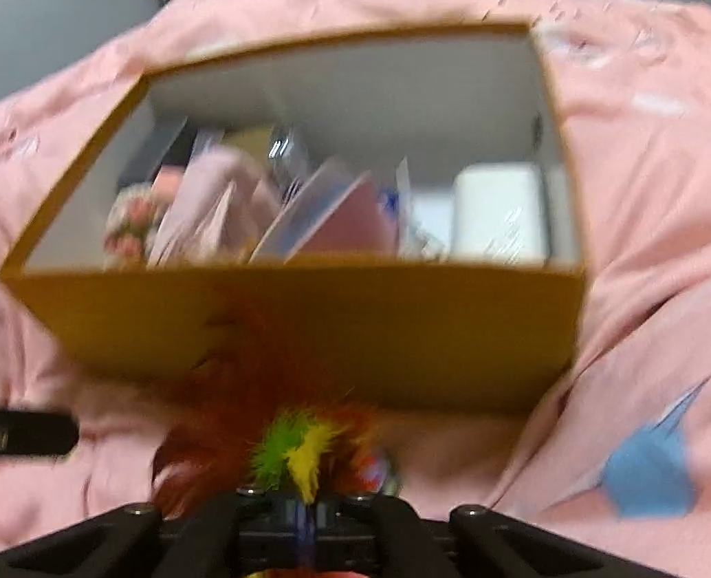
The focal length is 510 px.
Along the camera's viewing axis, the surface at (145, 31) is 0.61 metres out.
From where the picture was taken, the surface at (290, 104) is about 0.38 metres away.
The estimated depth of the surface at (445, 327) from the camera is 0.21 metres.
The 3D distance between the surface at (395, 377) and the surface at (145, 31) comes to 0.63 metres.
